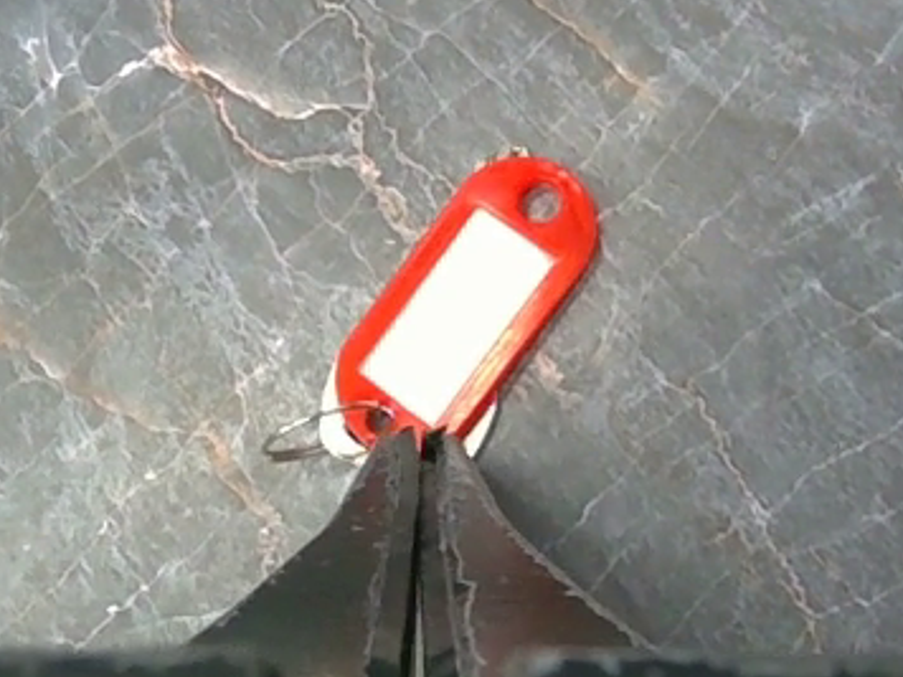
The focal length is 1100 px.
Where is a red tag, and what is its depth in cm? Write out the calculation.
Pixel: (500, 259)
Opposite edges: (366, 442), (566, 170)
Size in the image = √((566 − 366)² + (442 − 170)²) = 338 px
True size ≈ 4.9 cm
Distance from the camera = focal length × true size ÷ size in the image = 1100 × 4.9 ÷ 338 = 15.9 cm
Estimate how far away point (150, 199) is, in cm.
18.0
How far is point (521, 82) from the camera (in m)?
0.167
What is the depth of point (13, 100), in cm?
19.0
